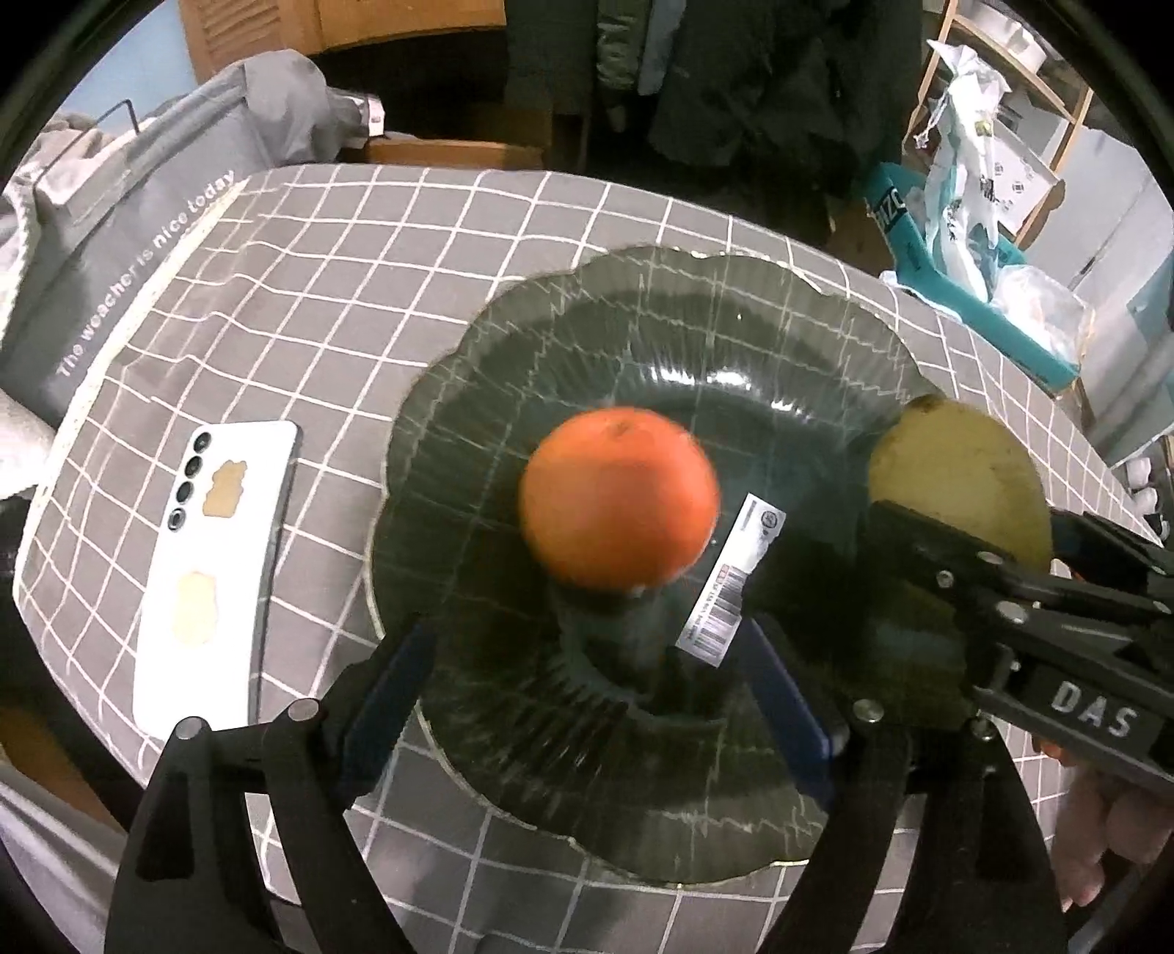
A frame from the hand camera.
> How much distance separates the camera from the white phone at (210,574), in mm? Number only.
144
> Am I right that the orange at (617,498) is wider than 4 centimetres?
Yep
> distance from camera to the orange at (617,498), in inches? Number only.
5.0
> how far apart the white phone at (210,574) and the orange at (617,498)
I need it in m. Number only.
0.176
